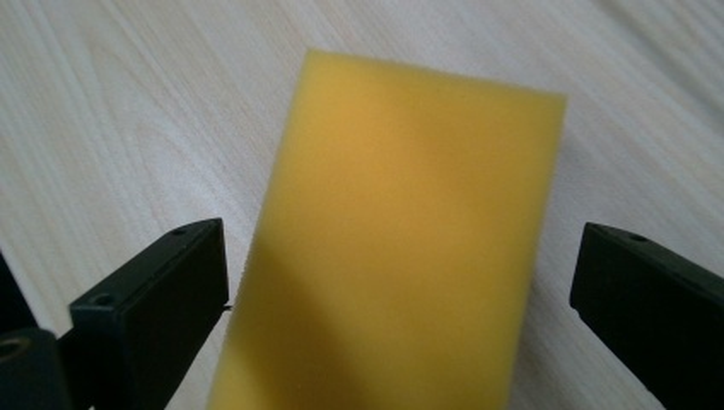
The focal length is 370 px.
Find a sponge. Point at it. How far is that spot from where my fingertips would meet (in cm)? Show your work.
Where the fingertips would meet: pixel (390, 226), depth ~ 11.2 cm
Sponge: pixel (402, 246), depth ~ 9.4 cm
Forward = object depth - fingertip depth = 9.4 - 11.2 = -1.8 cm
Right of the fingertips ~ 0.1 cm
Down from the fingertips ~ 0.4 cm
Distance = sqrt(forward**2 + right**2 + down**2) = sqrt((-1.8)**2 + 0.1**2 + 0.4**2) = 1.8 cm
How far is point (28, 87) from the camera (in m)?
0.146
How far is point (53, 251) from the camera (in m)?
0.136
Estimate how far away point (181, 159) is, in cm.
13.4
